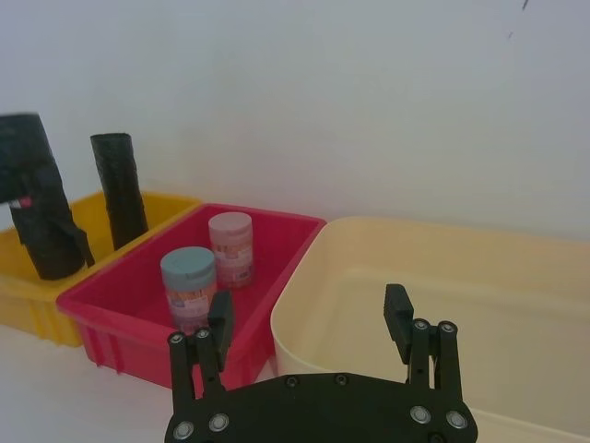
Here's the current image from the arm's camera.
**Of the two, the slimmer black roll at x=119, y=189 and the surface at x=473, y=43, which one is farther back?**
the slimmer black roll at x=119, y=189

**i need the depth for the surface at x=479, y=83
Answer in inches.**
14.7 inches

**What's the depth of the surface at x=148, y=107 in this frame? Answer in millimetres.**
534 millimetres

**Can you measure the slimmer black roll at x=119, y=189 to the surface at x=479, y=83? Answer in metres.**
0.422 metres

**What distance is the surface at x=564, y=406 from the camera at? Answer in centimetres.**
27.8 centimetres

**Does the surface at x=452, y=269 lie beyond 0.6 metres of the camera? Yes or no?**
no

